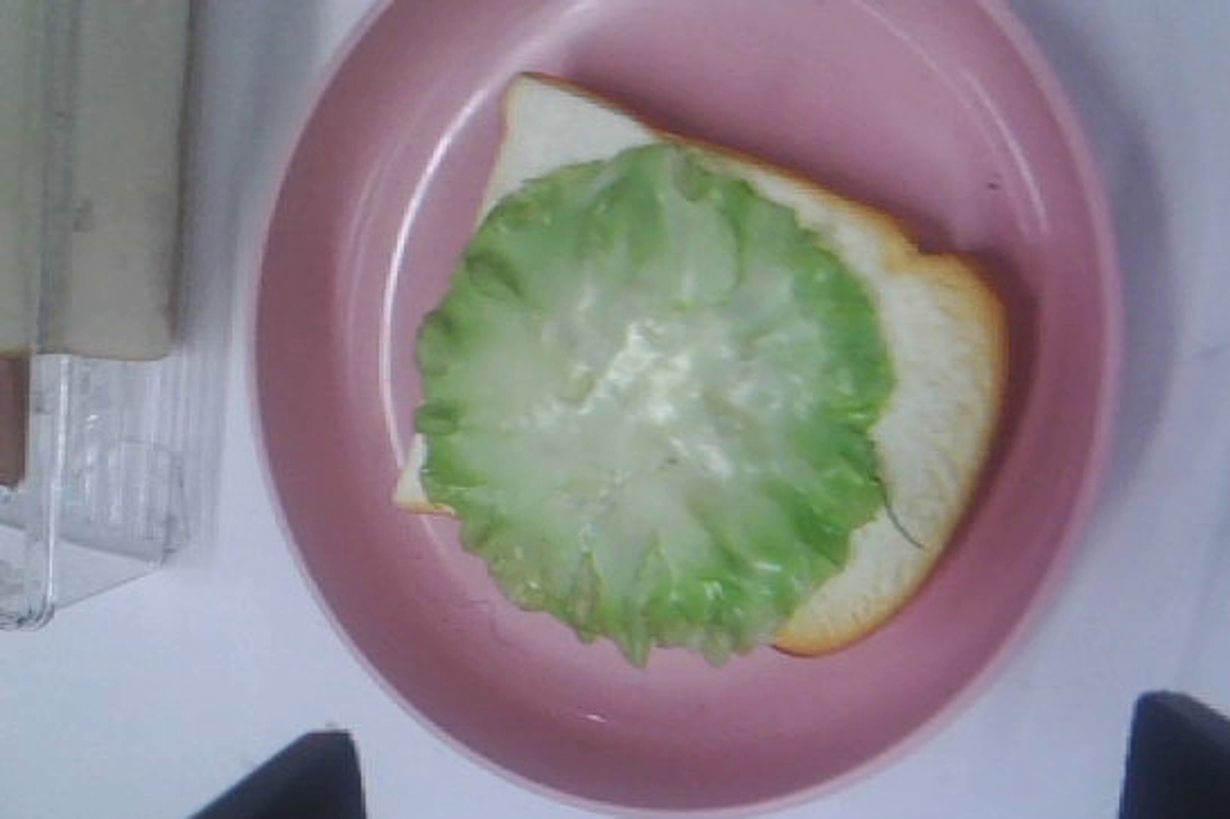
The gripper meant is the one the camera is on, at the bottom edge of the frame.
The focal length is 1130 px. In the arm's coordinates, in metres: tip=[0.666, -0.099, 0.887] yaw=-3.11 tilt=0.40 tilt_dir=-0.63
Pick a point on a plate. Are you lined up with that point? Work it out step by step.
Plate: at (919, 107)
Going straight down, the gripper lands at: (894, 578)
Offset right in the picture ≈ 0.000 m
Offset up in the picture ≈ 0.098 m
Picture right, in the arm's axes = (cos(yaw), sin(yaw)) = (cos(-3.11), sin(-3.11)) = (-1.000, -0.032)
Picture up, in the arm's axes = (-sin(yaw), cos(yaw)) = (0.032, -1.000)
Move = offset right * picture right + offset up * picture up = 0.000 * (-1.000, -0.032) + 0.098 * (0.032, -1.000) = (0.003, -0.098) m
Goal = tip + move = (0.666, -0.099) + (0.003, -0.098) = (0.669, -0.197) m
Length of the move = sqrt(0.003^2 + (-0.098)^2) = 0.098 m
Lined up (within 0.02 m)? 0.098 >= 0.02, so no
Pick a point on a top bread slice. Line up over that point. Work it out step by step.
Top bread slice: at (939, 314)
Going straight down, the gripper lands at: (894, 578)
Offset right in the picture ≈ 0.008 m
Offset up in the picture ≈ 0.055 m
Picture right, in the arm's axes = (cos(yaw), sin(yaw)) = (cos(-3.11), sin(-3.11)) = (-1.000, -0.032)
Picture up, in the arm's axes = (-sin(yaw), cos(yaw)) = (0.032, -1.000)
Move = offset right * picture right + offset up * picture up = 0.008 * (-1.000, -0.032) + 0.055 * (0.032, -1.000) = (-0.006, -0.055) m
Goal = tip + move = (0.666, -0.099) + (-0.006, -0.055) = (0.660, -0.154) m
Length of the move = sqrt((-0.006)^2 + (-0.055)^2) = 0.055 m
Lined up already (within 0.02 m)? 0.055 >= 0.02, so no
